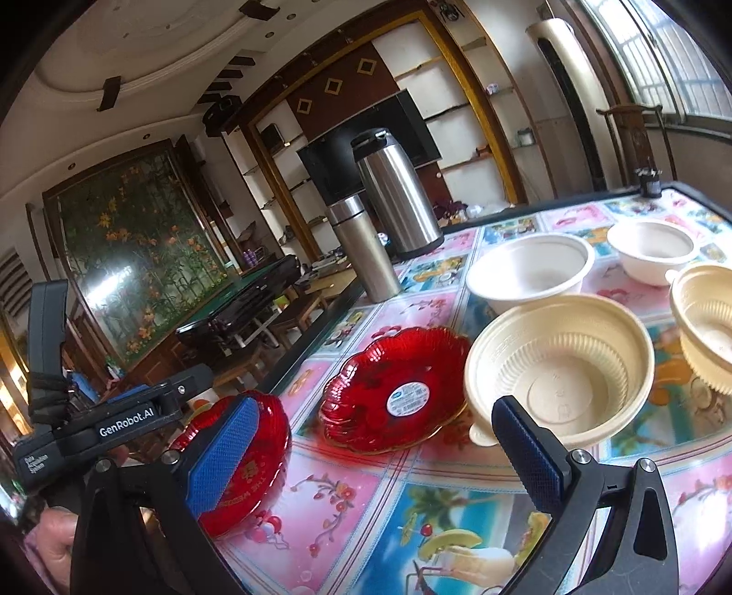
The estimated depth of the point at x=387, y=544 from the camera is 0.14 m.
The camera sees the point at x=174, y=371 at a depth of 2.28 m.
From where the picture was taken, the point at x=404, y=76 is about 1.74 m away.
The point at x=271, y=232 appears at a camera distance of 3.07 m.
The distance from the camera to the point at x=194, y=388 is 0.15 m.
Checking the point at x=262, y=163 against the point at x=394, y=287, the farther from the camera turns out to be the point at x=262, y=163.
